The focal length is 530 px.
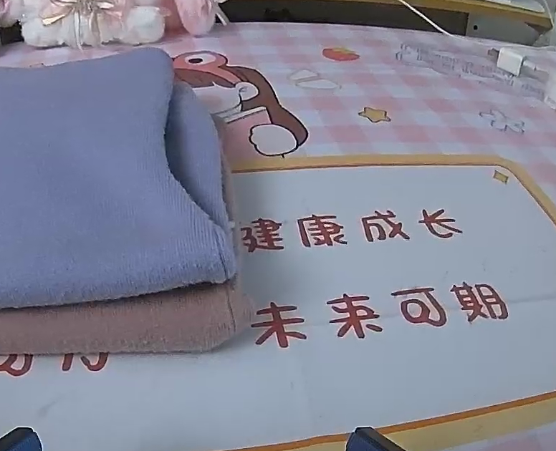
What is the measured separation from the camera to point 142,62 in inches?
13.07

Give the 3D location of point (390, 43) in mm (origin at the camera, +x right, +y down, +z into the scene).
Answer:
(130, -207, 574)

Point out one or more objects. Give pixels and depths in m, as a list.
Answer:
- checked mat (350, 402): 0.211 m

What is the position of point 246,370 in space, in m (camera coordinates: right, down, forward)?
(-0.013, 0.061, 0.220)

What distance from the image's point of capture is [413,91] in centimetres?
46.6

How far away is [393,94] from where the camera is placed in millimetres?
459

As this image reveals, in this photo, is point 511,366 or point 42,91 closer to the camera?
point 511,366

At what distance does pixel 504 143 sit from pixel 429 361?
0.249 metres

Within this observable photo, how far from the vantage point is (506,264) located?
11.38 inches

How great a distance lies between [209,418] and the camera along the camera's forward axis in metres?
0.199

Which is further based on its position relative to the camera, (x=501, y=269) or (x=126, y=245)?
(x=501, y=269)

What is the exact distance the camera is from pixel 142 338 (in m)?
0.212

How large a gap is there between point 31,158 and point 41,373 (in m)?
0.106

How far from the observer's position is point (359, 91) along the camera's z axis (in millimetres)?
454

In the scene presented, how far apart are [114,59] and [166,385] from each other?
0.760 ft

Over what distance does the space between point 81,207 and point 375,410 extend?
0.489 ft

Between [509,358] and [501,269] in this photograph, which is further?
[501,269]

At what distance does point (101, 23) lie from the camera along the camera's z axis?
1.629 feet
